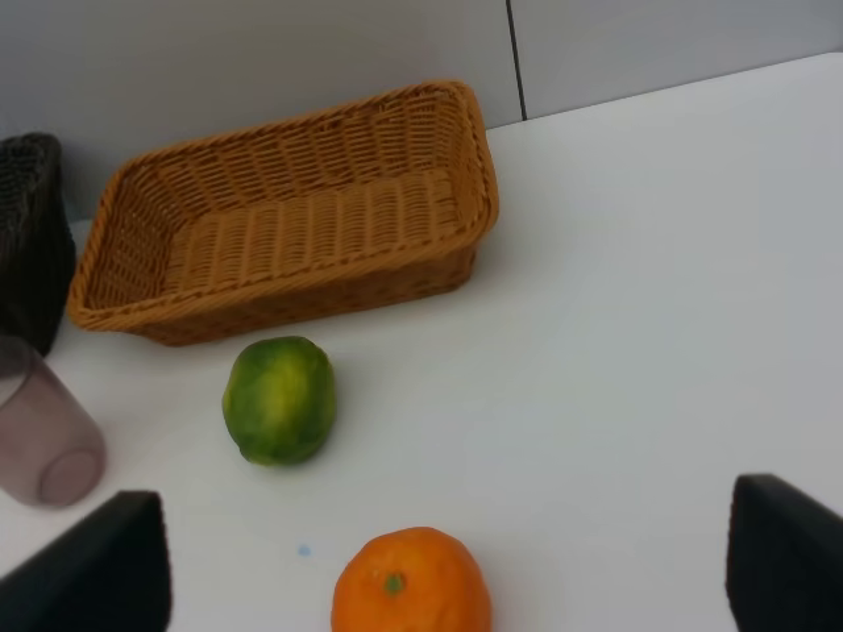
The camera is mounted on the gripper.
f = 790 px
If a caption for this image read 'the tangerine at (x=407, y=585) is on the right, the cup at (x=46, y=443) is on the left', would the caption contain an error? no
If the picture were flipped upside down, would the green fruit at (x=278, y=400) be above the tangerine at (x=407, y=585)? no
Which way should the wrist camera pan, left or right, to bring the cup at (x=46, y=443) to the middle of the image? left
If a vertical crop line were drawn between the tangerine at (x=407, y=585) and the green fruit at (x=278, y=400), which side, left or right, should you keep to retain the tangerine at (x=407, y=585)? right
